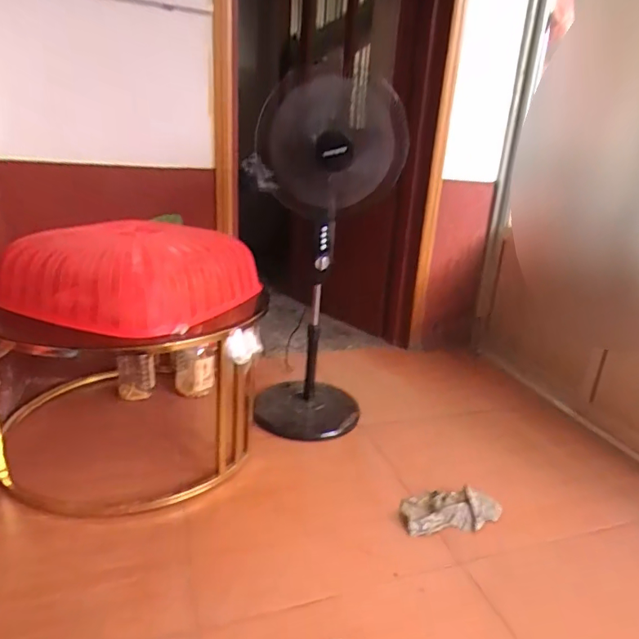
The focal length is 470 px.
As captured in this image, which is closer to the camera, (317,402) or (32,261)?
(32,261)

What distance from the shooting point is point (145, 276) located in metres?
1.096

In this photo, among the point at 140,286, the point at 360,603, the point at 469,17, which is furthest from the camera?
the point at 469,17

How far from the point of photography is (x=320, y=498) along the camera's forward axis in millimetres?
1260

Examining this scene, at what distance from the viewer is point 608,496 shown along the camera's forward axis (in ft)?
4.540

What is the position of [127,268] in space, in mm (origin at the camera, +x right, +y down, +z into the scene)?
(-447, -119, 1100)

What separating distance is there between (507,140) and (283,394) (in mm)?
1578

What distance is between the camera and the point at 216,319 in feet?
3.862

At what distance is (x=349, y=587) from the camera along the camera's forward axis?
1.015 metres

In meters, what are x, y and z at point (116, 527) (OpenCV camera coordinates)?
(-0.476, 0.487, 1.110)

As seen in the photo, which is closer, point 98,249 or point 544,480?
point 98,249

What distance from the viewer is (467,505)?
4.027 feet

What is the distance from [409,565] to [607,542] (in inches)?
21.18

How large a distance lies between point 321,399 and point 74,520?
0.820m

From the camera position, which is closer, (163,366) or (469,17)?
(163,366)

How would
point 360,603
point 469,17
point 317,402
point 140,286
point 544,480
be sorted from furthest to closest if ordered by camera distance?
point 469,17 > point 317,402 > point 544,480 > point 140,286 > point 360,603

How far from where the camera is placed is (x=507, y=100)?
2270 mm

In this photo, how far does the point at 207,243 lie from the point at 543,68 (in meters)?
1.731

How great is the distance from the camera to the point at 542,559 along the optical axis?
113.6 cm

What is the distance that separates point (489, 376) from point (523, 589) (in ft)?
3.587

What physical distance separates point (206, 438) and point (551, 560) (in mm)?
1095

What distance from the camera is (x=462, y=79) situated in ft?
7.079

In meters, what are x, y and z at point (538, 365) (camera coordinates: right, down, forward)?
(0.973, 0.205, 2.102)
